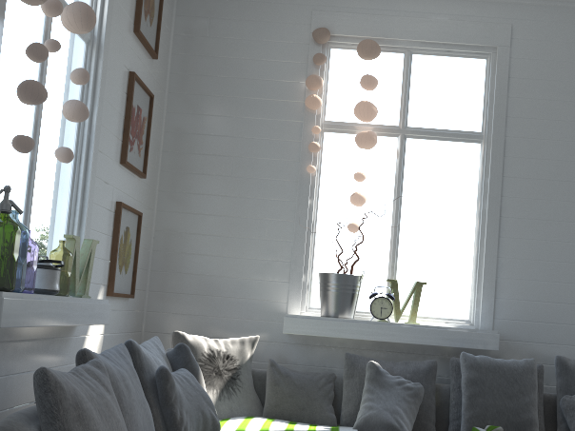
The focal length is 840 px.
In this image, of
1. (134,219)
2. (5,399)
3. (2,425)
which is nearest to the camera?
(2,425)

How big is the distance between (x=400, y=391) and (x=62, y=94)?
2720mm

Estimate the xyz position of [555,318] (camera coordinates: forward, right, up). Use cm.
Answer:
(597, 192, -74)

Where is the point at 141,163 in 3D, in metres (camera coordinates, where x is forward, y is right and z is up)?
(5.66, -0.97, 0.35)

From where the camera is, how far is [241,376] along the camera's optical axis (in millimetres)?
5547

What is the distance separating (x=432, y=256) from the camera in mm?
6147

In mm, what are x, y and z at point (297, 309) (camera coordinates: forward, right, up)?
(6079, 73, -681)

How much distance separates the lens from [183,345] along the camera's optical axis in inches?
181

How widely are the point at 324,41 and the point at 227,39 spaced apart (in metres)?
0.73

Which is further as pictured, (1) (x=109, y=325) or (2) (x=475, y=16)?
(2) (x=475, y=16)

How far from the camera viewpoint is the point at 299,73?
248 inches

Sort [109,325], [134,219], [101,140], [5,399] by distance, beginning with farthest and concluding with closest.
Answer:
[134,219] → [109,325] → [101,140] → [5,399]

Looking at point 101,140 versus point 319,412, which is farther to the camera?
point 319,412

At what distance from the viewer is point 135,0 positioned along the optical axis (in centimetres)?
534

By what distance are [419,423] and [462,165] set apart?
1.96 m

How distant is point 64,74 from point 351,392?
2.70 metres

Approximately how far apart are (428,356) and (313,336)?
2.75ft

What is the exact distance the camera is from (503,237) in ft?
19.9

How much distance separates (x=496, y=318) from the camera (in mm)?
5998

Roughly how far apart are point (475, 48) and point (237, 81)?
1783 mm

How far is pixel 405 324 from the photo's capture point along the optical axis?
5754mm

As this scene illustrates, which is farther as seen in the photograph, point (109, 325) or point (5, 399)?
point (109, 325)

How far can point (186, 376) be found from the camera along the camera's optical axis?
438 cm
